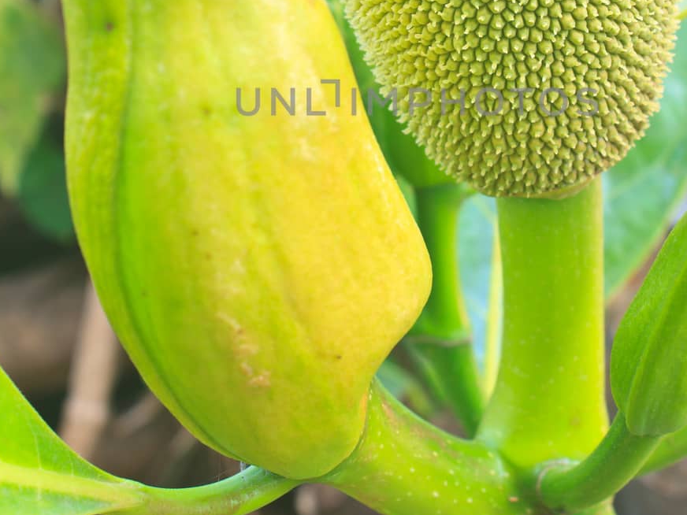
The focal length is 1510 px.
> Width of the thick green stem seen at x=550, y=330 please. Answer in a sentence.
The estimated width of the thick green stem seen at x=550, y=330 is 15 mm.
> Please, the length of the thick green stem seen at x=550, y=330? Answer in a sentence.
Judging from the image, the thick green stem seen at x=550, y=330 is about 39 mm long.
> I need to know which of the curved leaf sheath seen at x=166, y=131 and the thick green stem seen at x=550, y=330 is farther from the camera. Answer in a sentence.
Of the curved leaf sheath seen at x=166, y=131 and the thick green stem seen at x=550, y=330, the one farther from the camera is the thick green stem.
